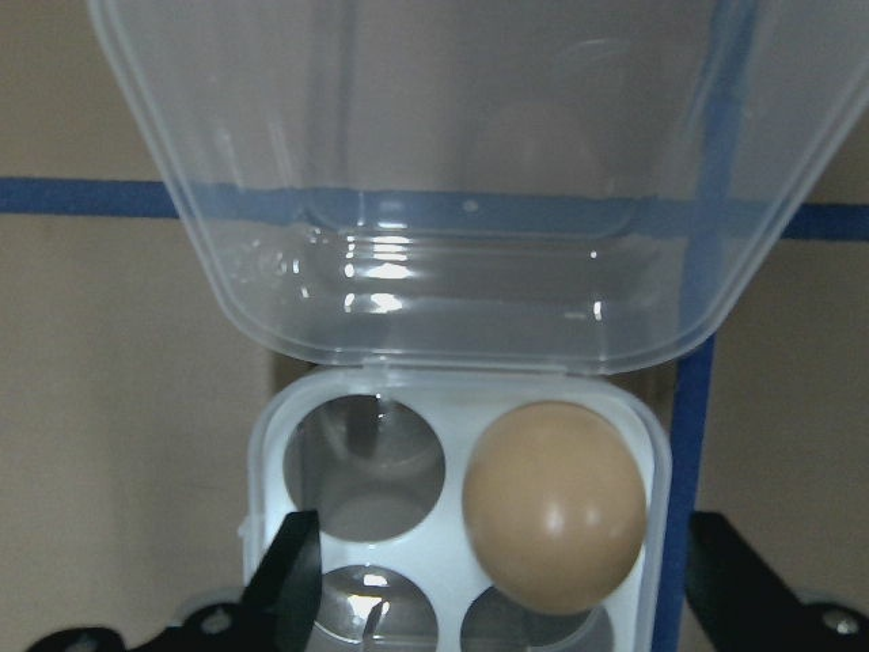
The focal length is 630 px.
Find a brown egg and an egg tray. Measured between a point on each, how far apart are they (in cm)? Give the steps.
Brown egg: at (553, 499), depth ≈ 13.0 cm
Egg tray: at (456, 401), depth ≈ 15.0 cm
Gap across the image ≈ 2.6 cm
Depth gap = 15.0 − 13.0 = 2.0 cm
Distance = √(gap across the image² + depth gap²) = √(2.6² + 2.0²) = 3.3 cm
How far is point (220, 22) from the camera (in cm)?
16.5
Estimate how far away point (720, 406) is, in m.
0.18
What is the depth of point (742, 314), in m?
0.18
